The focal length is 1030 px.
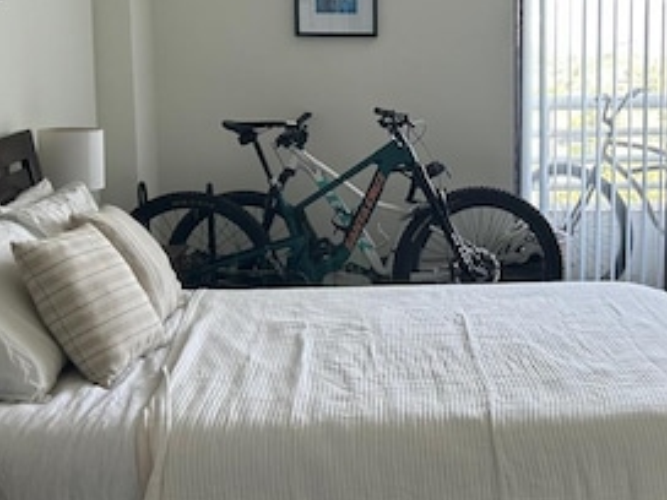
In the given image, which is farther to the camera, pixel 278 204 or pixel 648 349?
pixel 278 204

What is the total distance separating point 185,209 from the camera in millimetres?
4906

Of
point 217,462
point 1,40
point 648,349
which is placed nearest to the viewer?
point 217,462

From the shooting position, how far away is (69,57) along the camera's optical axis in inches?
167

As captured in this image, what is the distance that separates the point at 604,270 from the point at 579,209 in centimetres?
34

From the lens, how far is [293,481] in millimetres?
2273

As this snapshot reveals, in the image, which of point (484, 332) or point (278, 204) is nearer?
point (484, 332)

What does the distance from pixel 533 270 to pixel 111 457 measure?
2864mm

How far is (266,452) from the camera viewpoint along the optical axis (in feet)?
7.54

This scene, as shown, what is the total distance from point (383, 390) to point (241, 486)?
411 mm

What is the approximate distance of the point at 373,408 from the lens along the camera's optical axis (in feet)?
7.84

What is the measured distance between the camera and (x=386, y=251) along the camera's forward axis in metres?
5.03

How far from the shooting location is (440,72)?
16.1 ft

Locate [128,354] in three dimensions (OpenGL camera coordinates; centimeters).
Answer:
(-51, -26, -275)

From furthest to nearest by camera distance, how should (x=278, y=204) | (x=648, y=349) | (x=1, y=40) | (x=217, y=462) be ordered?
(x=278, y=204)
(x=1, y=40)
(x=648, y=349)
(x=217, y=462)

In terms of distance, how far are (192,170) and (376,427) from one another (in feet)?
9.65

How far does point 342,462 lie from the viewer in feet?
7.47

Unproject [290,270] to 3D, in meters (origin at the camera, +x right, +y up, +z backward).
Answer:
(-0.19, -0.09, -4.76)

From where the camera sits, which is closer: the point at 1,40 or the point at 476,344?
the point at 476,344

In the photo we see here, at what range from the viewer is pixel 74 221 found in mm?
3231

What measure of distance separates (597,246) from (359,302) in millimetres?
2120

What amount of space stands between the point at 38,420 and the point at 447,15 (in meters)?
3.08

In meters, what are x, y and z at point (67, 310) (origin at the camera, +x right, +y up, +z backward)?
(-0.65, -0.14, -2.67)
